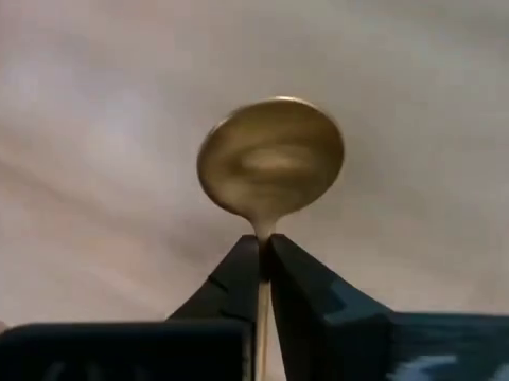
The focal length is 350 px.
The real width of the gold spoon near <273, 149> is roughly 1.5 in.
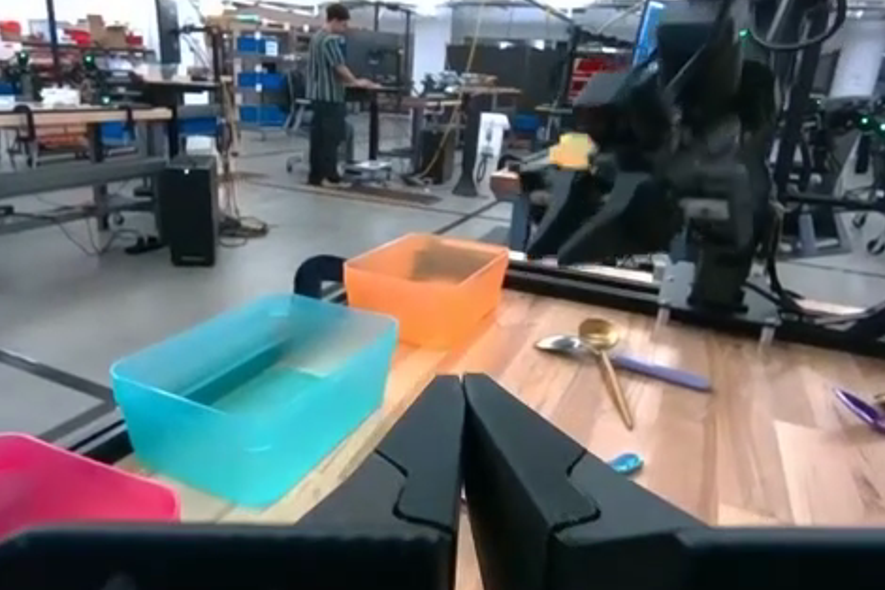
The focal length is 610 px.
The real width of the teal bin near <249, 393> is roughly 7.6 in.
